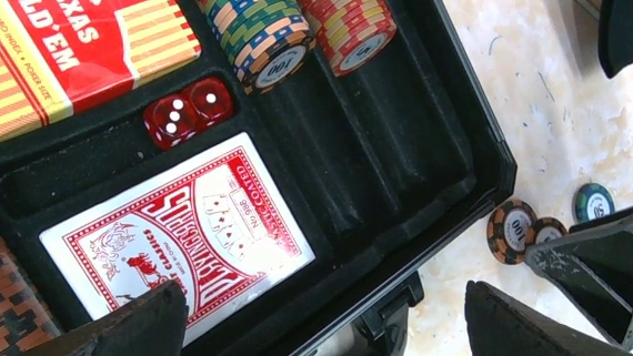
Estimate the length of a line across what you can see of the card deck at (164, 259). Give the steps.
Actual size ≈ 9.0 cm
Endpoints: (82, 305), (280, 197)
Size in pixels = √((280 − 82)² + (305 − 197)²) = 226 px
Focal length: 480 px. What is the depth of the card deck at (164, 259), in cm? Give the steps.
Distance from the camera = focal length × actual size ÷ size in pixels = 480 × 9.0 ÷ 226 = 19.1 cm
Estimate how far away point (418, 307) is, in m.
0.28
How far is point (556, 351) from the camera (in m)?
0.09
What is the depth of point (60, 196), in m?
0.19
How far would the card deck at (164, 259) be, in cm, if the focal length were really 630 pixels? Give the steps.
Distance from the camera = focal length × actual size ÷ size in pixels = 630 × 9.0 ÷ 226 = 25.1 cm
